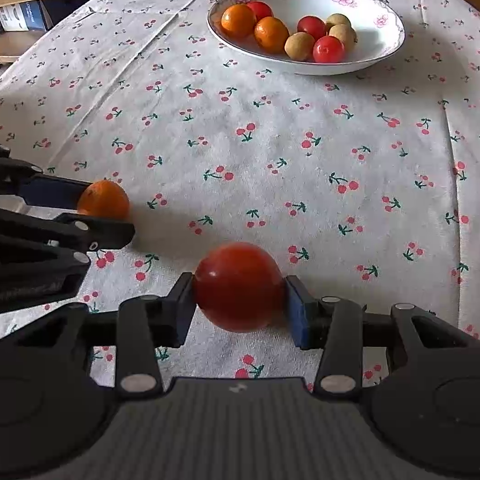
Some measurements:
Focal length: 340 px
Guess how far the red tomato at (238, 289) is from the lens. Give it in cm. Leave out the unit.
12.8

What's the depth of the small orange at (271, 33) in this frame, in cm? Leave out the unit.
26.1

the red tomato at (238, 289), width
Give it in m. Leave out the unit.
0.035

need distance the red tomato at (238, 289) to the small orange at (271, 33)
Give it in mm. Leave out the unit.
222

